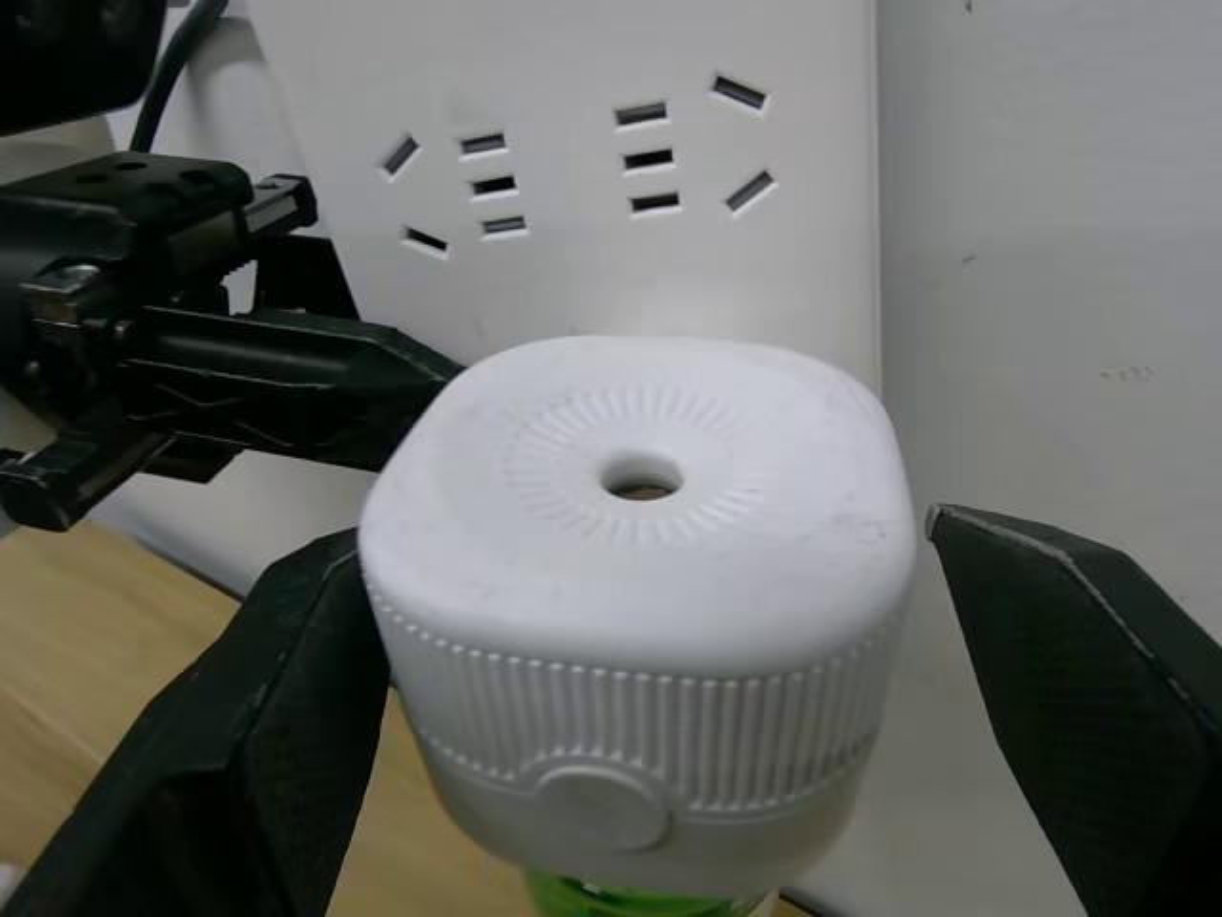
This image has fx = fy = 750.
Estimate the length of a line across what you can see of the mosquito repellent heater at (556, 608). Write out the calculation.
Actual size ≈ 5.3 cm
Endpoints: (367, 591), (896, 639)
Size in the image = √((896 - 367)² + (639 - 591)²) = 531 px
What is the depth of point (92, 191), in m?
0.131
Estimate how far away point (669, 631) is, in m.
0.064
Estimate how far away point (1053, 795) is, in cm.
7.3
